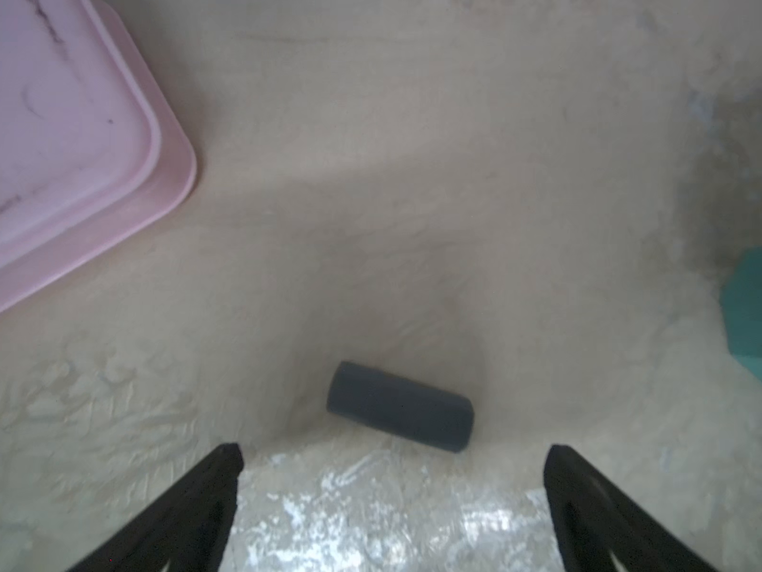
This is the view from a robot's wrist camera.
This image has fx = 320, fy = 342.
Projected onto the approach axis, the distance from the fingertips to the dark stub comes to 2.4 cm.
